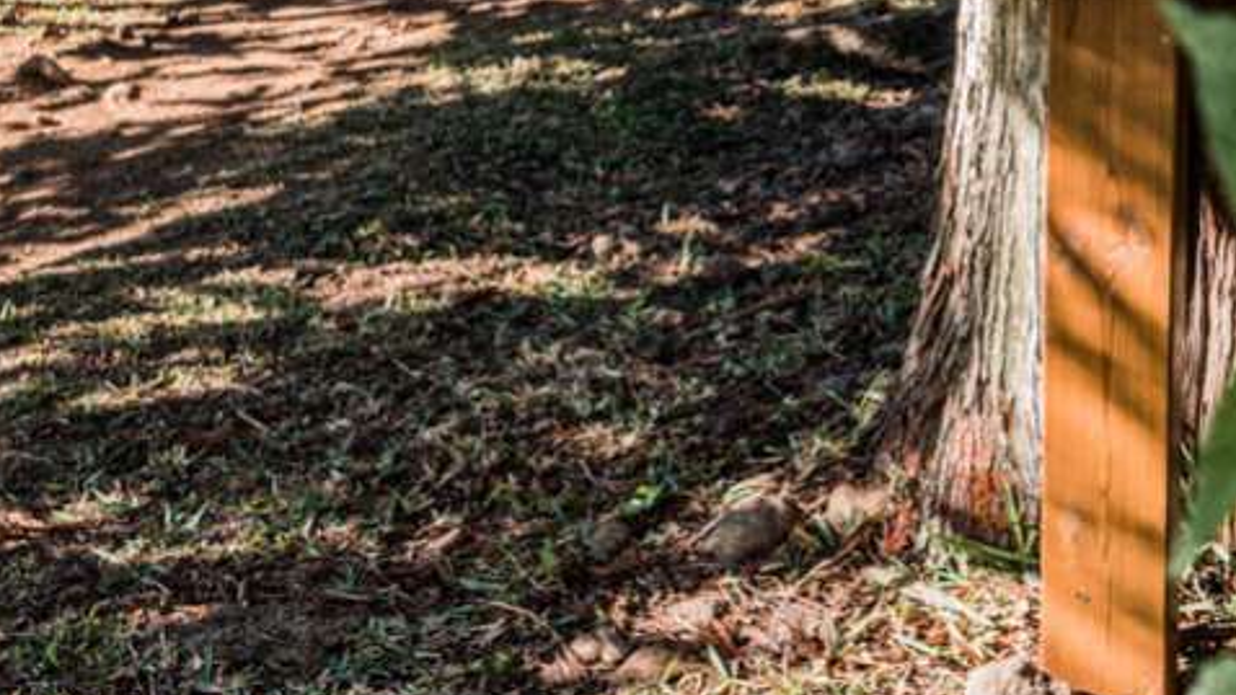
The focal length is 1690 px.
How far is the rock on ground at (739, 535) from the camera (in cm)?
275.2
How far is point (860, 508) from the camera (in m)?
2.748
